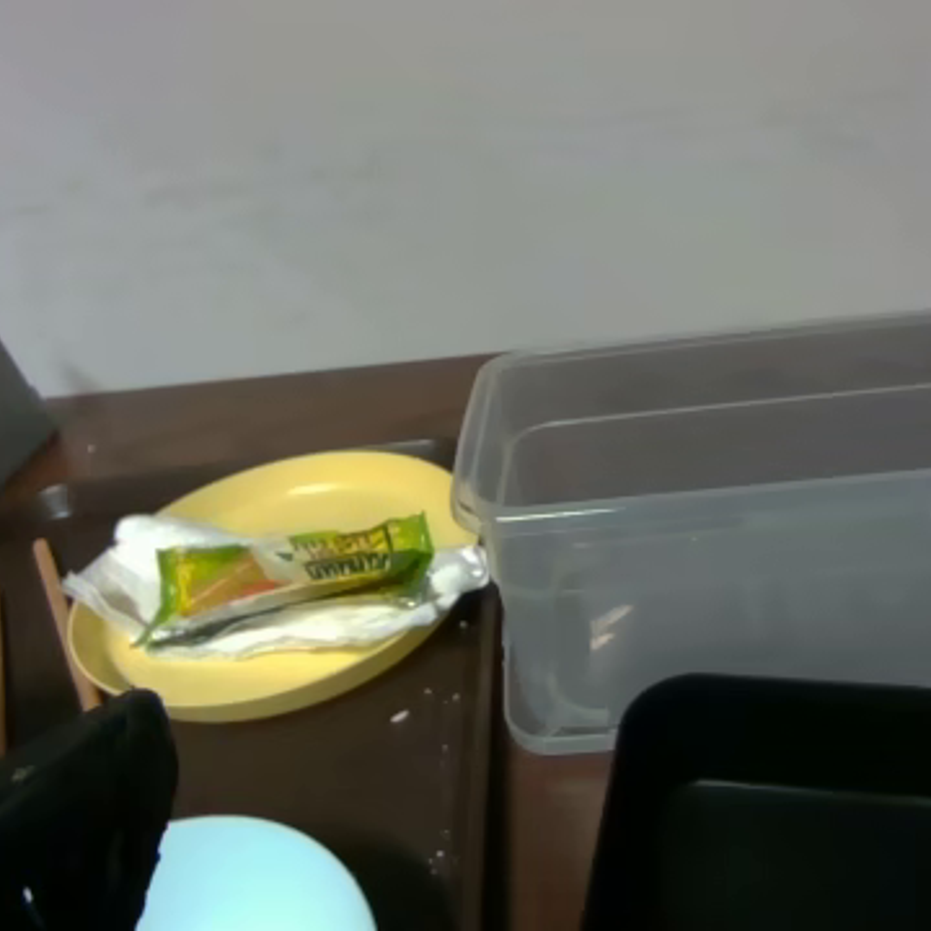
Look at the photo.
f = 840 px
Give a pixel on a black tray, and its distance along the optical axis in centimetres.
(844, 802), 27 centimetres
